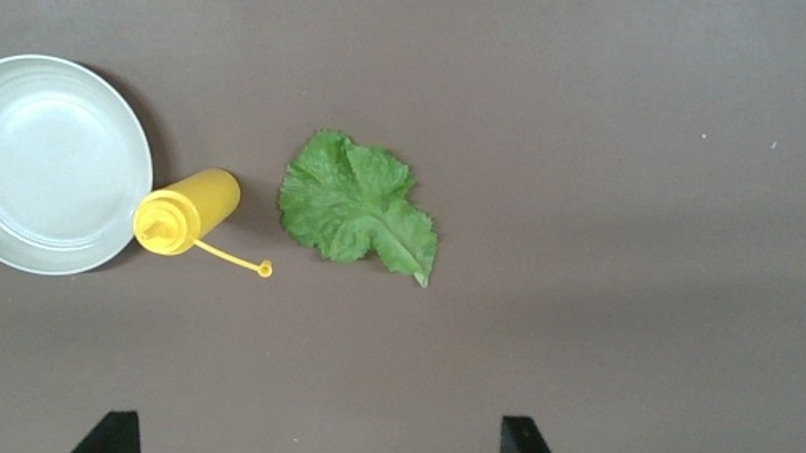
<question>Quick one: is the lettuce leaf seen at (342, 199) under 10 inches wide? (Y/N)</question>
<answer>Y</answer>
